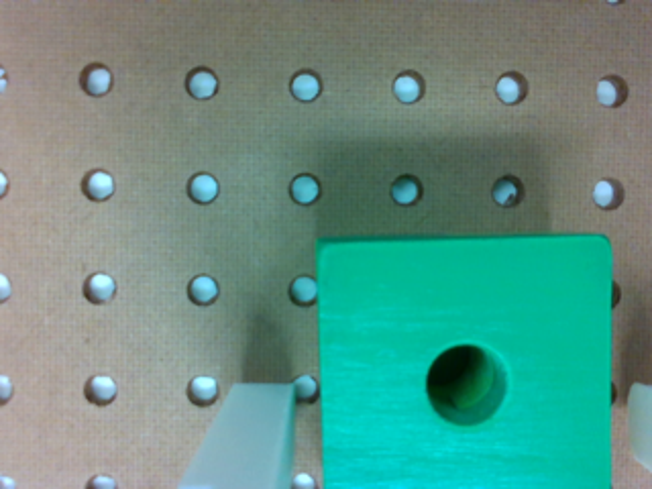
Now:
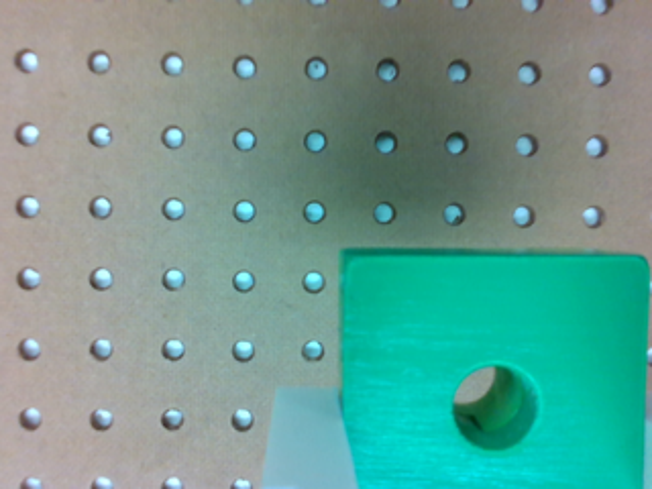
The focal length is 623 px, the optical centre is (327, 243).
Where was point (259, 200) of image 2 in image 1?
[225, 172]
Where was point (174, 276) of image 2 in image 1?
[100, 282]
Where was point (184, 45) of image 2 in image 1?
out of view
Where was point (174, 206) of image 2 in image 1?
[100, 181]
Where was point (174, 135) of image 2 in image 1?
[98, 76]
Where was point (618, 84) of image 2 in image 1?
out of view
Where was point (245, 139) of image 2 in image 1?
[203, 83]
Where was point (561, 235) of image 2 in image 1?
out of view
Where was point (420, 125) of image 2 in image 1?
[459, 61]
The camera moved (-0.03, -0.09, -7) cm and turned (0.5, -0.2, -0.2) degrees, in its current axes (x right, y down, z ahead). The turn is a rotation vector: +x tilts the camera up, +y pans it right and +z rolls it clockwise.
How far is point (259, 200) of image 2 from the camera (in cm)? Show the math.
Same point in image 1: (225, 172)
Lens distortion: small
With the camera's turn undone = (225, 172) rotated by (-0.5, 0.2, 0.2) degrees = (228, 177)
Disparity in x = 228 - 259 = -31 px
Pixels from centre = 228 - 327 = -99 px
Depth = (focal length * move right - pixels from centre * move ahead) / disparity = (623 * (-0.03) - (-99) * (-7)) / (-31) = (-18.69 - 693) / (-31) = -711.69 / (-31) = 23.0 cm
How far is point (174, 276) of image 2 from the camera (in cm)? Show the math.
Same point in image 1: (100, 282)
Lens distortion: small
With the camera's turn undone = (100, 282) rotated by (-0.5, 0.2, 0.2) degrees = (102, 287)
Disparity in x = 102 - 174 = -72 px
Pixels from centre = 102 - 327 = -225 px
Depth = (focal length * move right - pixels from centre * move ahead) / disparity = (623 * (-0.03) - (-225) * (-7)) / (-72) = (-18.69 - 1575) / (-72) = -1593.69 / (-72) = 22.1 cm
